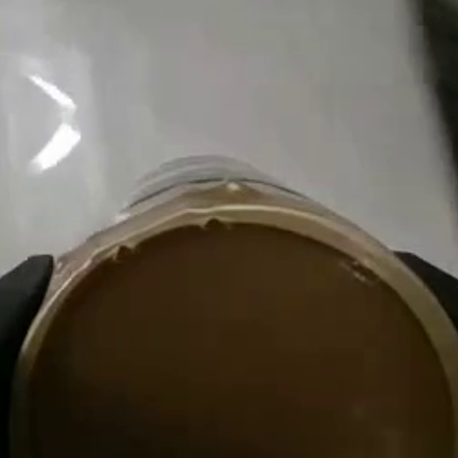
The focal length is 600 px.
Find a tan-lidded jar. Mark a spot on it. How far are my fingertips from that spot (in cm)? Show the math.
Where the fingertips would meet: at (218, 289), depth ≈ 11.0 cm
Tan-lidded jar: at (246, 380), depth ≈ 7.6 cm
Ahead = object depth − fingertip depth = 7.6 − 11.0 = -3.4 cm
Right of the fingertips ≈ 0.1 cm
Down from the fingertips ≈ 0.6 cm
Straight-line distance = √(ahead² + right² + down²) = √((-3.4)² + 0.1² + 0.6²) = 3.5 cm
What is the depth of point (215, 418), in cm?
7.6
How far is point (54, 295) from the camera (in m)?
0.078
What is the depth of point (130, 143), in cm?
35.8
